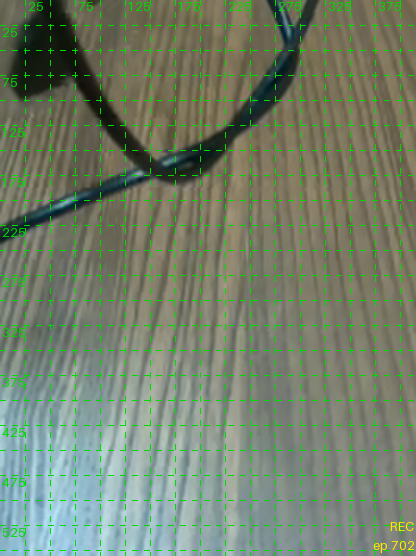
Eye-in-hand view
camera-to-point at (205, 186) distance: 33.5 cm
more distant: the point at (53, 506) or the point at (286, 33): the point at (286, 33)
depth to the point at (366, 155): 36.9 cm
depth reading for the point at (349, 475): 29.9 cm
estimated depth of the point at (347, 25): 40.5 cm
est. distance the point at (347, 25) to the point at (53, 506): 30.4 cm
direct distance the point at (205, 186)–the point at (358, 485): 14.5 cm
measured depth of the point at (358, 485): 29.9 cm
